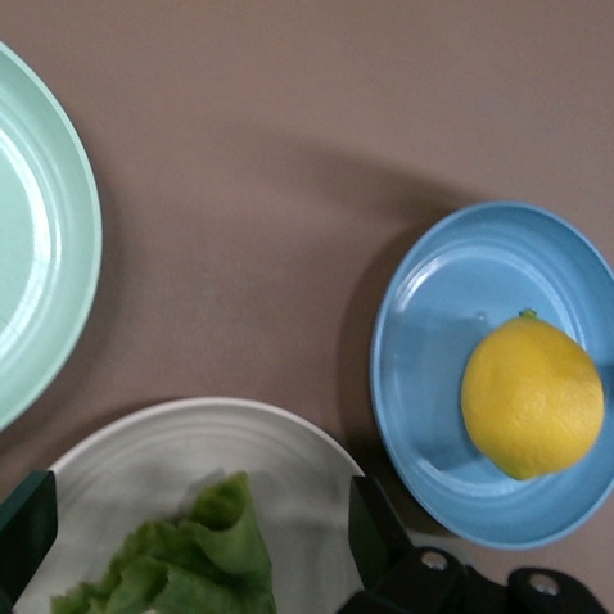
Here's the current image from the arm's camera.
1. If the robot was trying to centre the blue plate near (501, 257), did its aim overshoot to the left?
yes
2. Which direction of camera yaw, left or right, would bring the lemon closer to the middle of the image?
right
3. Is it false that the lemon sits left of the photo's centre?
yes
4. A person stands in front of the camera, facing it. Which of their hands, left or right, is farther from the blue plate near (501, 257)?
right
